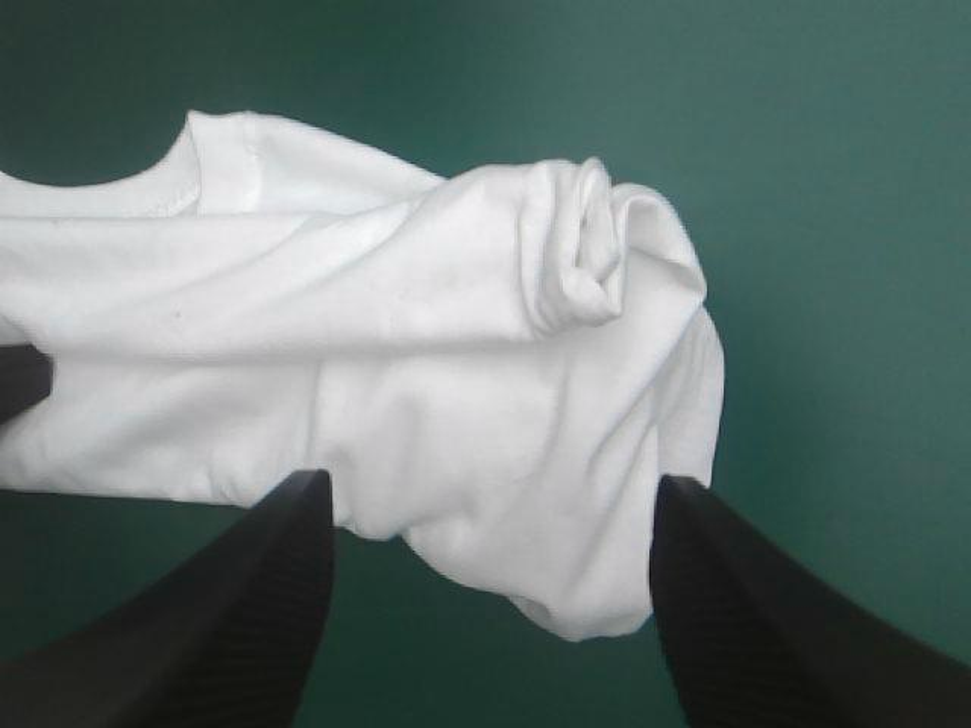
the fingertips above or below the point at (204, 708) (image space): above
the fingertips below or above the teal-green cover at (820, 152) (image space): below
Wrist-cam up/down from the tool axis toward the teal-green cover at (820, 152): up
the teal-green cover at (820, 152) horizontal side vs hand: right
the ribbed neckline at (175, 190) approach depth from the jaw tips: 19.1 centimeters
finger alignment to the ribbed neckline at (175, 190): 12.2 centimeters to the left, 2.0 centimeters up
